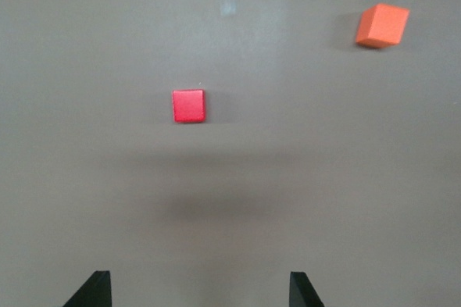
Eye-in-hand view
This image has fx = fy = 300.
Q1. For alignment with the red block, what lateral step should the arm take?
A) left 0.041 meters B) right 0.041 meters
A1. A)

Q2. in gripper frame, up/down to the red block?
A) up 0.128 meters B) down 0.128 meters
A2. A)

Q3. Tool tip moves 0.4 meters along its heading. Still short of the red block afterwards?
A) Yes B) No
A3. B)

